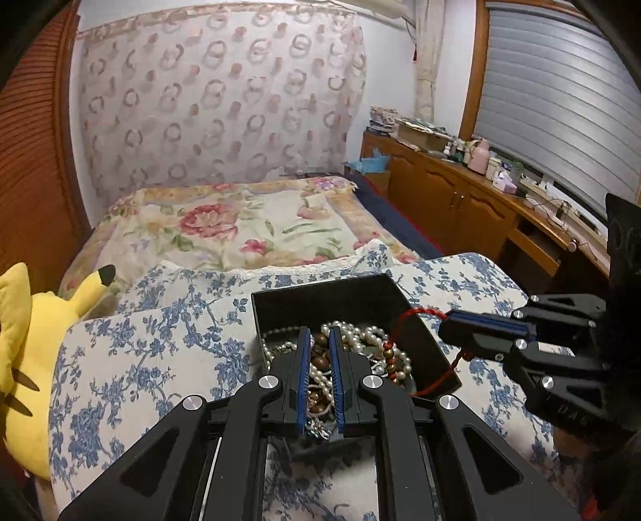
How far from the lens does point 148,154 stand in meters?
1.351

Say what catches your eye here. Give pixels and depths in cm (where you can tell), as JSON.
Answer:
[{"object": "cord", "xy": [432, 312]}, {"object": "cushion", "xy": [160, 345], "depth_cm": 19.8}]

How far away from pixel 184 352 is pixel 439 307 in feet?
0.954

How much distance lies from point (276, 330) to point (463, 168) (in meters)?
1.665

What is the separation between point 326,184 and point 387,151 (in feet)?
2.740

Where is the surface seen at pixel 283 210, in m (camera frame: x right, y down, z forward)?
(-0.161, -0.271, 1.037)

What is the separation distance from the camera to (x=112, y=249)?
2.115 ft

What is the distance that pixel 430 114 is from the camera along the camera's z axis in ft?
5.238

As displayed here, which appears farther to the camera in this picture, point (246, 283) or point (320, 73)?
point (320, 73)

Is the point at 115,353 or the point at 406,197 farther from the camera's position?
the point at 406,197

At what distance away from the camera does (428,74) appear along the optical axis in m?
1.395

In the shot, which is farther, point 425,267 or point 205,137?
point 205,137

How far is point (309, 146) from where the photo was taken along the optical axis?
1859 millimetres

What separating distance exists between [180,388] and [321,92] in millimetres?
2074

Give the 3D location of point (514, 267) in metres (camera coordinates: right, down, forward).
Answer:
(1.214, -0.035, 1.195)

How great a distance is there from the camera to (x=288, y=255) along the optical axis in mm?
781

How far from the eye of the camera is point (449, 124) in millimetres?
1532

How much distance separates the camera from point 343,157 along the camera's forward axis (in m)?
2.003
